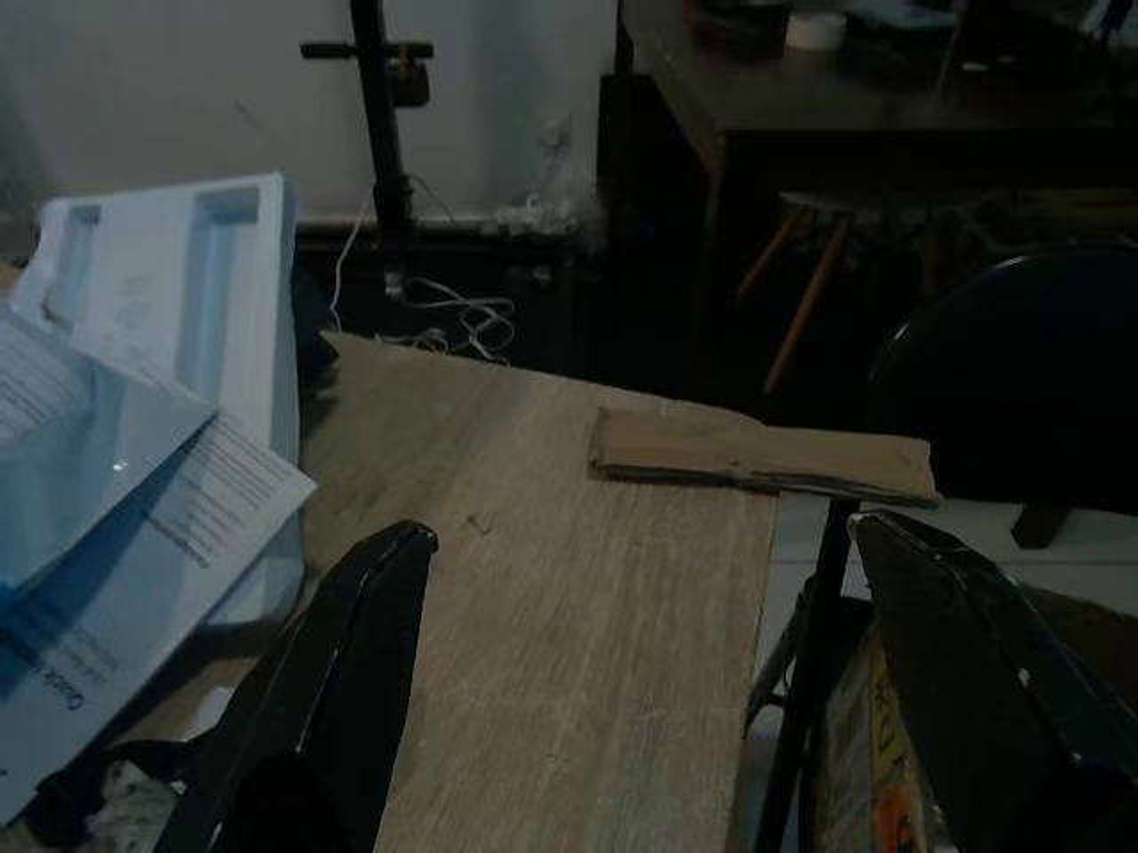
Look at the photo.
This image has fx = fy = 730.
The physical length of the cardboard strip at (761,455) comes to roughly 14.5 cm.
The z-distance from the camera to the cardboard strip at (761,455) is 31.3 cm.
